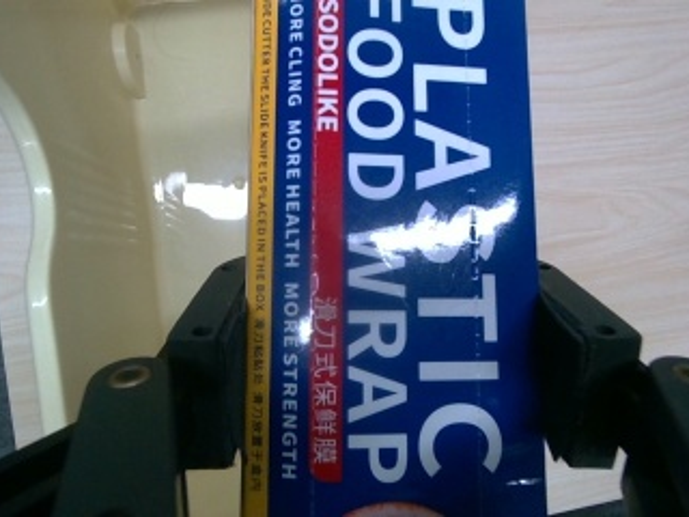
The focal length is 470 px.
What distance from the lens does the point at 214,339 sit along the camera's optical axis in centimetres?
7.2

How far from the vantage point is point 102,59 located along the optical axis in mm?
301

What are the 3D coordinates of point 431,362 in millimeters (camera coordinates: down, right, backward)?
(19, 16, -86)

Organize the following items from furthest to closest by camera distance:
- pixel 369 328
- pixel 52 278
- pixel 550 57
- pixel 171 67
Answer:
pixel 550 57, pixel 171 67, pixel 52 278, pixel 369 328

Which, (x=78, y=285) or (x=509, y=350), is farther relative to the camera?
(x=78, y=285)

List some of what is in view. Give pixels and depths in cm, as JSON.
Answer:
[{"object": "box", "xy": [395, 281], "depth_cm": 8.8}]

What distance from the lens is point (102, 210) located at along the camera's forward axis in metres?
0.261

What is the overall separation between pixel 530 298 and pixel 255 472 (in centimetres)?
6.1

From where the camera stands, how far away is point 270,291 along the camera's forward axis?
0.087 meters

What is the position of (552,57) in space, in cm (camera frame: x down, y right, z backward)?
(-16.9, 17.4, -39.4)

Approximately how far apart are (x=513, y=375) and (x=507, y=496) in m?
0.021

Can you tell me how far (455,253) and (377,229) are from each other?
15 millimetres

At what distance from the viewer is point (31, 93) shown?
0.669 feet

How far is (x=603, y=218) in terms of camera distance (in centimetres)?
40.1

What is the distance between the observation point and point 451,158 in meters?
0.092

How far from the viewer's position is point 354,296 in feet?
0.285

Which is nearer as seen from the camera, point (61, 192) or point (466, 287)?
point (466, 287)

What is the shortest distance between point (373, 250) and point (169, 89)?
1.032ft
